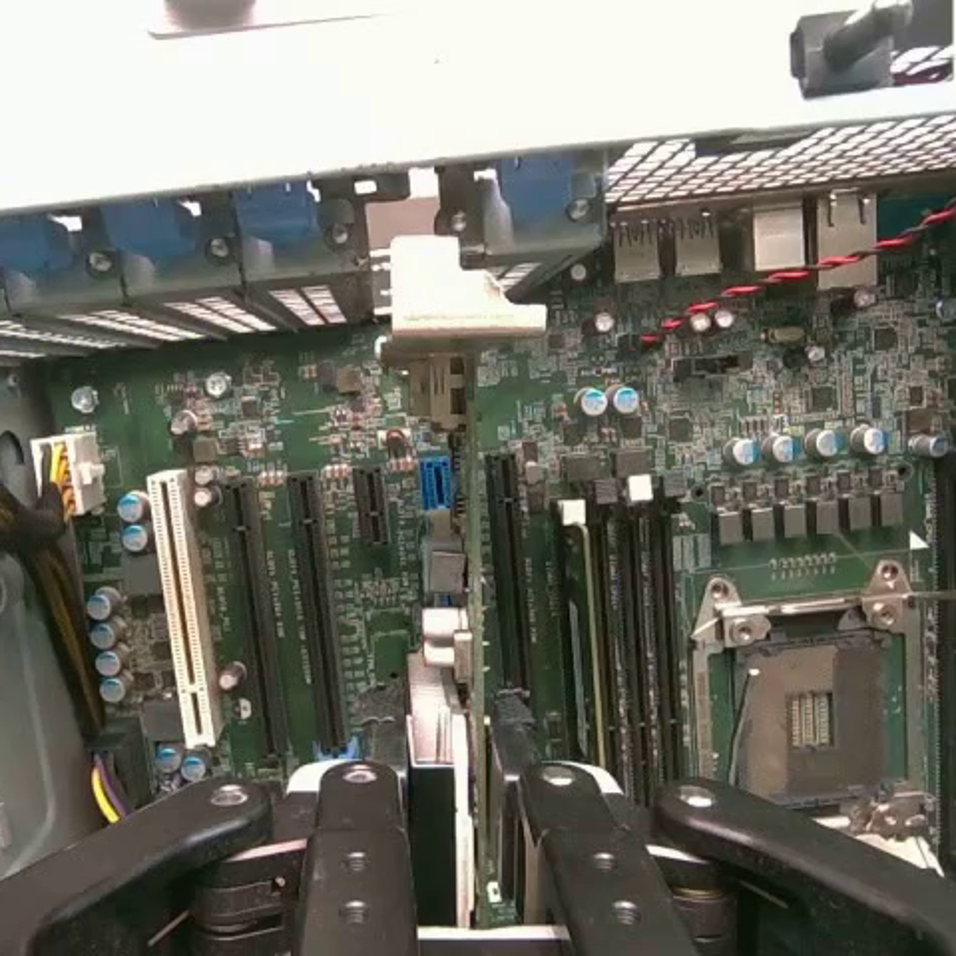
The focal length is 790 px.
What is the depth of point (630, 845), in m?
0.087
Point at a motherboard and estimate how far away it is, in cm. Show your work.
Location: (652, 542)
Opposite edges: (97, 652), (945, 515)
Size in pixels = √((945 - 97)² + (652 - 515)²) = 859 px
Actual size ≈ 27.5 cm
Depth = focal length × actual size / size in pixels = 790 × 27.5 / 859 = 25.3 cm
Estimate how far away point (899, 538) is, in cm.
25.2
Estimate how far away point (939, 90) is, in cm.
9.3
